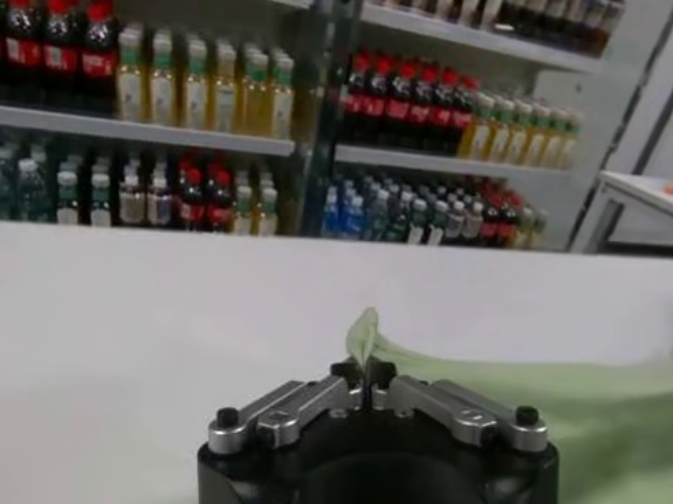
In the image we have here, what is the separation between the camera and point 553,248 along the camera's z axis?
1.65 meters

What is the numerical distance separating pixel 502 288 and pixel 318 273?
0.758 feet

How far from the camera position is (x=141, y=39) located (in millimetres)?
1045

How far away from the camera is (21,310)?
0.35 metres

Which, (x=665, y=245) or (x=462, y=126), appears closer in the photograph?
(x=462, y=126)

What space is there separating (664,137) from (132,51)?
8.946 feet

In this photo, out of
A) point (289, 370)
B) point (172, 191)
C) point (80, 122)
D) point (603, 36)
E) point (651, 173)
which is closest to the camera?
point (289, 370)

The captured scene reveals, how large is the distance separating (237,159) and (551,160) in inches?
40.44

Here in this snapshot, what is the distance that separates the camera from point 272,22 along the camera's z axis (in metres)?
1.34

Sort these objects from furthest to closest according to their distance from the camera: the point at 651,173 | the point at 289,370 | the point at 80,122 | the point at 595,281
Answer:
1. the point at 651,173
2. the point at 80,122
3. the point at 595,281
4. the point at 289,370

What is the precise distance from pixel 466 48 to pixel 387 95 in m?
0.51

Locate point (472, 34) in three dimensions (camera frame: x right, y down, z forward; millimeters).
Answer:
(366, -585, 1225)

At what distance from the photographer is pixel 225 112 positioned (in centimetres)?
113.8

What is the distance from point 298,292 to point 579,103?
58.45 inches

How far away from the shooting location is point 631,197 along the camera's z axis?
131.6cm

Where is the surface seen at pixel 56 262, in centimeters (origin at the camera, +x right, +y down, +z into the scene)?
(-25.6, 0.9, 40.9)

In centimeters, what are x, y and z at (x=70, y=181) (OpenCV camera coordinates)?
(-65.0, -17.2, 109.8)

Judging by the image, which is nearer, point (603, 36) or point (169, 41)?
point (169, 41)

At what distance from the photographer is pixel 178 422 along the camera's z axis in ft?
0.95

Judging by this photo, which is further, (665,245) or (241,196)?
(665,245)

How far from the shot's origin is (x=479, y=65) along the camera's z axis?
163.3 centimetres

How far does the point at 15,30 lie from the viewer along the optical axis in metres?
0.94

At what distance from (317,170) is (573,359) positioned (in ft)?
2.75
